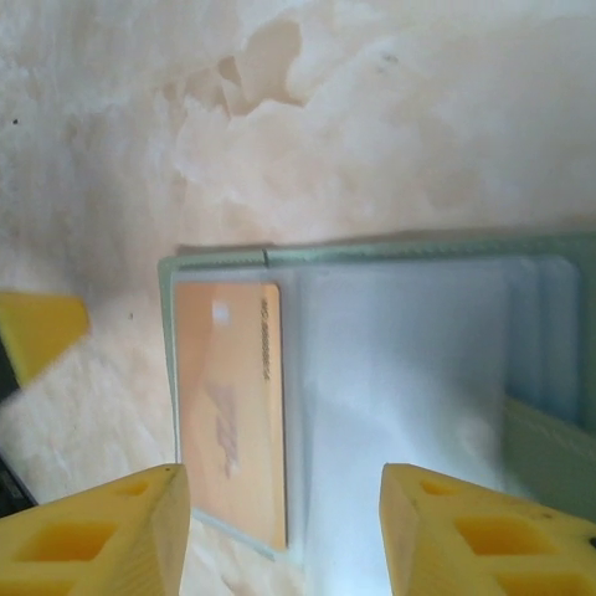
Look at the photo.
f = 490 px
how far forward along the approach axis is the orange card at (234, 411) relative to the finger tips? about 6.7 centimetres
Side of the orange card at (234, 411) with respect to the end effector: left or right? left
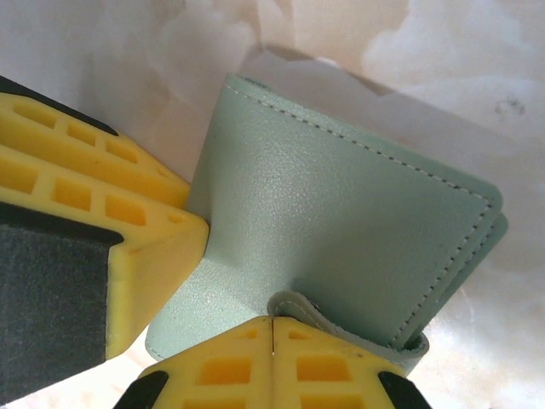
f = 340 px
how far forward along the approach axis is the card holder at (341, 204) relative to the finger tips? about 0.6 centimetres
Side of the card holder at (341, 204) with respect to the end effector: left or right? right
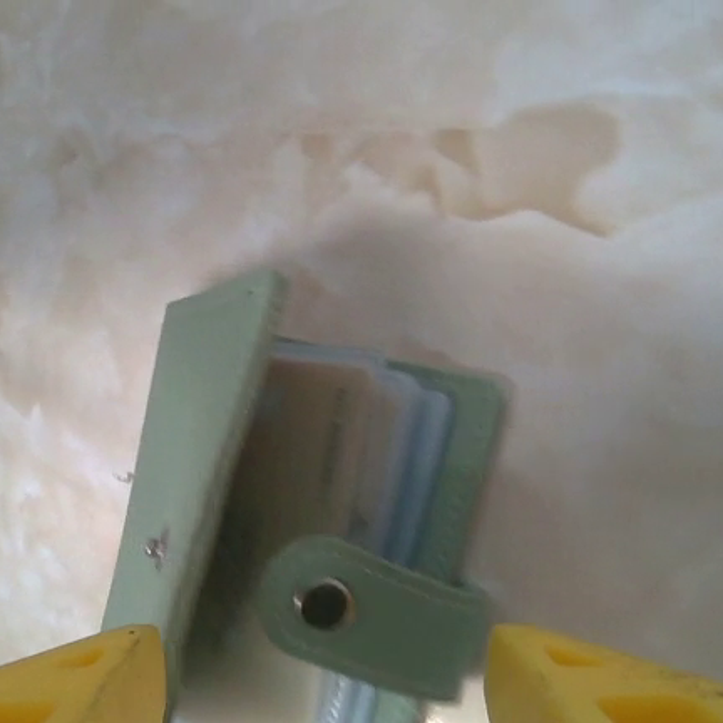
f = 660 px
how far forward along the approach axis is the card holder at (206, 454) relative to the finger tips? about 3.1 centimetres
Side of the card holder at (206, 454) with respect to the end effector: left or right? left
